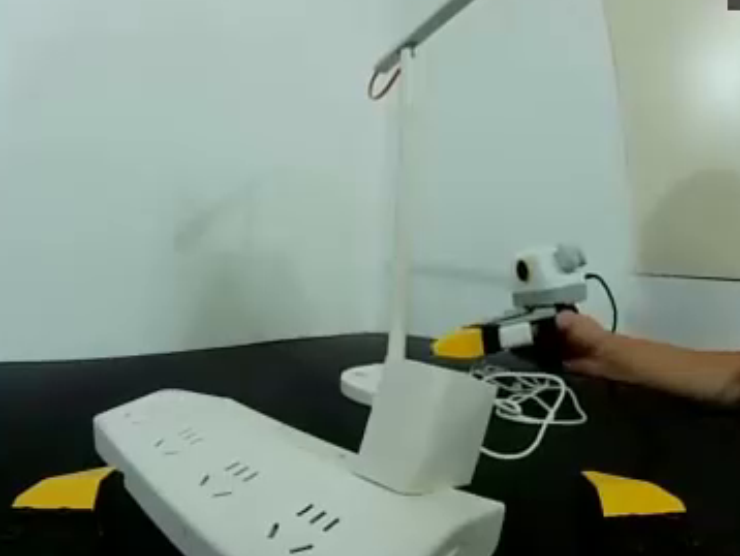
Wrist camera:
Operator: How far does the camera sit from the power strip seen at [292, 540]? Report lengths in centimetres.
Robot: 12.4
Operator: What depth would a depth sensor at the camera report for the desk lamp seen at [399, 215]? Report lengths in centimetres.
Robot: 46.9
Operator: Tell me which of the surface at [406, 455] and the surface at [176, 288] sits nearer to the lens.
Robot: surface at [406, 455]
Operator: Depth estimate for the surface at [193, 528], please. Report lengths in centimetres.
Robot: 13.2
Operator: which is deeper the surface at [106, 319] or the surface at [377, 3]
Robot: surface at [377, 3]
Operator: Work out which of the surface at [612, 424] and the surface at [191, 280] is closer to the camera.
Robot: surface at [612, 424]
